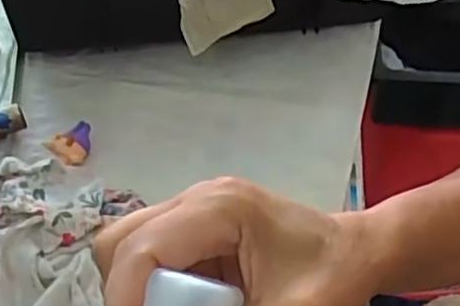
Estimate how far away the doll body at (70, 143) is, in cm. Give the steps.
Opposite edges: (45, 145), (90, 145)
Real size: about 2.9 cm
Size in pixels = 90 - 45 = 45 px
Focal length: about 670 px
Depth = focal length * real size / size in pixels = 670 * 2.9 / 45 = 43.2 cm
